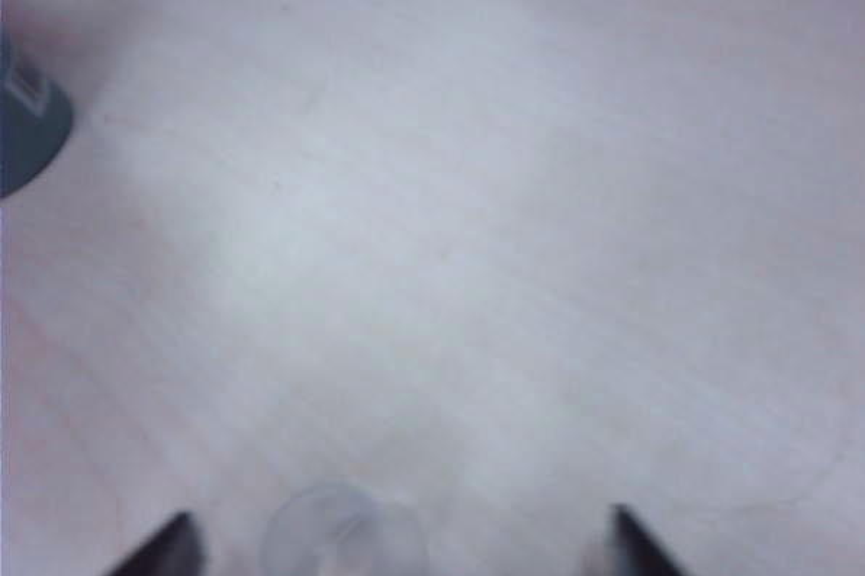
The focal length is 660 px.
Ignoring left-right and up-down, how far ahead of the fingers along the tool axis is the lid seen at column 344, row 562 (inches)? 0.5
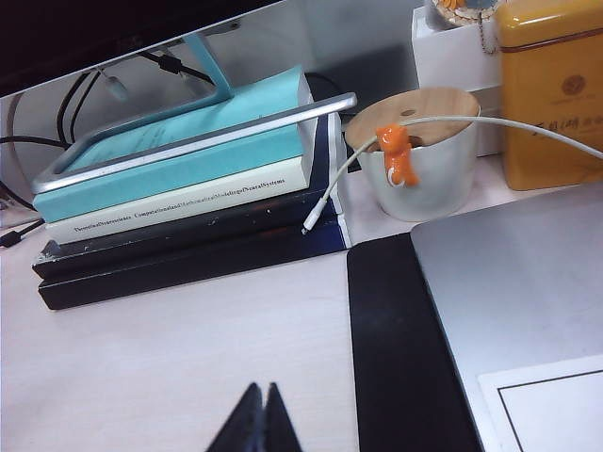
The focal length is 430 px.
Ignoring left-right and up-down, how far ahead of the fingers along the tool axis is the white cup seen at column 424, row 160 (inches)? 9.3
